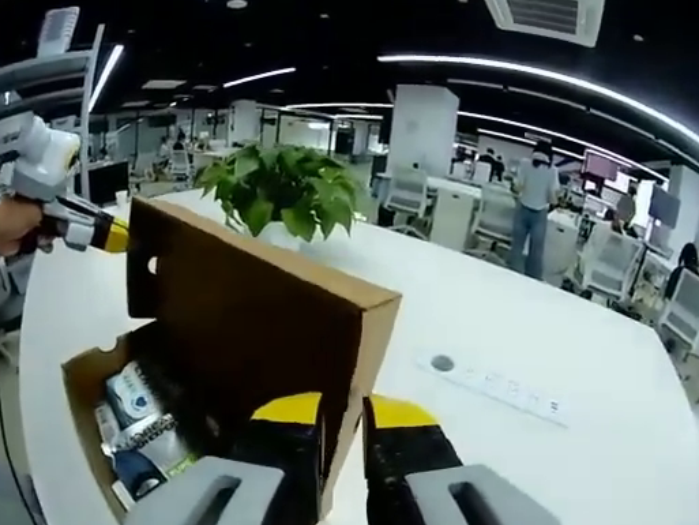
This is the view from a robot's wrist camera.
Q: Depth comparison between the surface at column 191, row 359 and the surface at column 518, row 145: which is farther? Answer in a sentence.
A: In terms of distance to the camera, between the surface at column 191, row 359 and the surface at column 518, row 145 the larger belongs to the surface at column 518, row 145.
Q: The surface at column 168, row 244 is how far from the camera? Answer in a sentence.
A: The surface at column 168, row 244 appears at a camera distance of 24.9 centimetres.
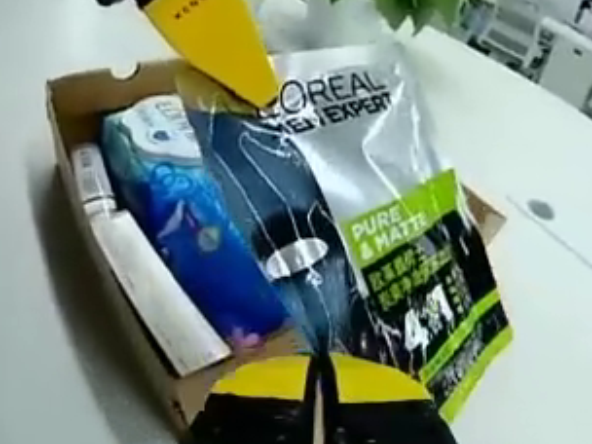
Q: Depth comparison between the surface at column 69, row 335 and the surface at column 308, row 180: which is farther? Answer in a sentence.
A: In terms of distance to the camera, between the surface at column 69, row 335 and the surface at column 308, row 180 the larger belongs to the surface at column 69, row 335.
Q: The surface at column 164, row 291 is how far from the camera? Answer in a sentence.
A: The surface at column 164, row 291 appears at a camera distance of 20.2 centimetres.
